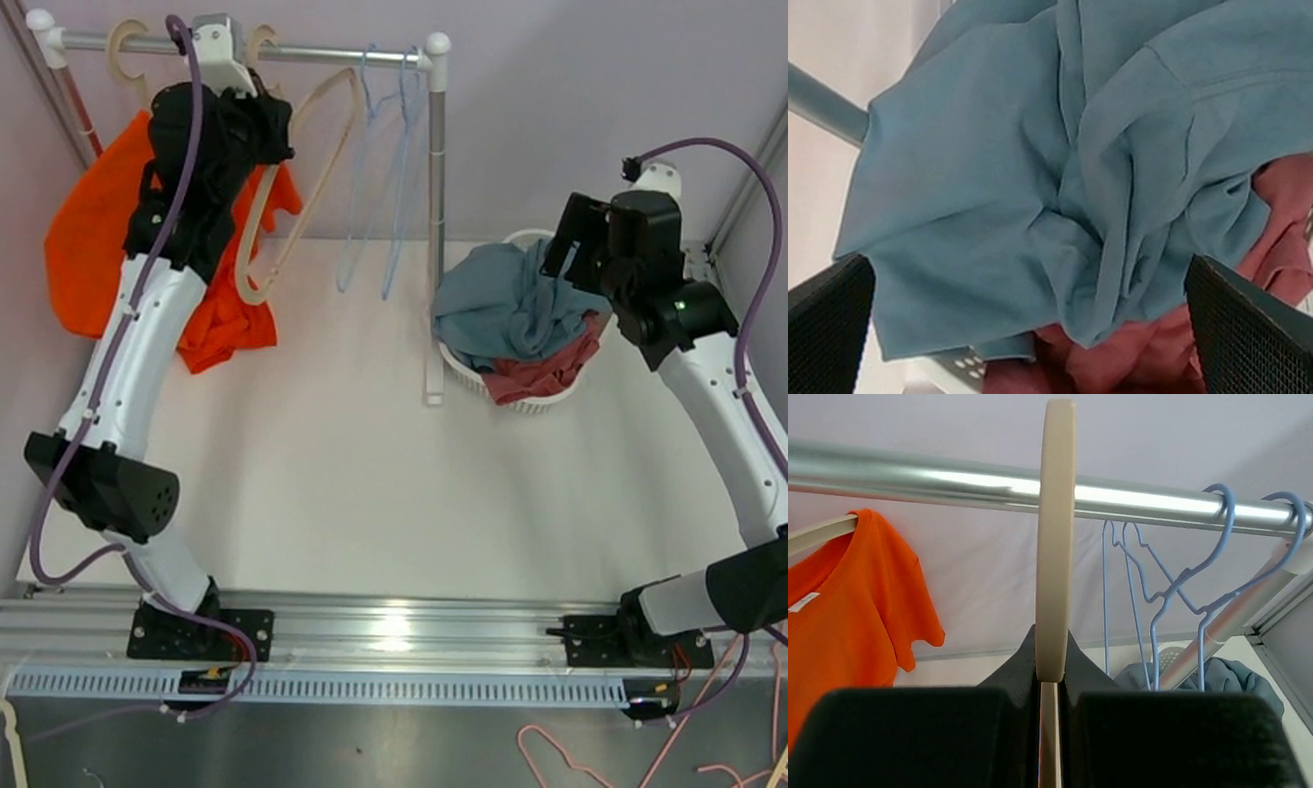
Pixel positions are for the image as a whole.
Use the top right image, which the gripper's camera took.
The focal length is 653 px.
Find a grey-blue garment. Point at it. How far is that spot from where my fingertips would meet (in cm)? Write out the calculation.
Where the fingertips would meet: at (1031, 262), depth ≈ 14.9 cm
Grey-blue garment: at (1129, 117), depth ≈ 28.6 cm
Ahead = object depth − fingertip depth = 28.6 − 14.9 = 13.7 cm
Right of the fingertips ≈ 4.2 cm
Down from the fingertips ≈ -4.8 cm
Distance = √(ahead² + right² + down²) = √(13.7² + 4.2² + (-4.8)²) = 15.1 cm
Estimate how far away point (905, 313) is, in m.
0.372
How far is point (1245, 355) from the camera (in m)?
0.111
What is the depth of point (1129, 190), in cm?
29.9
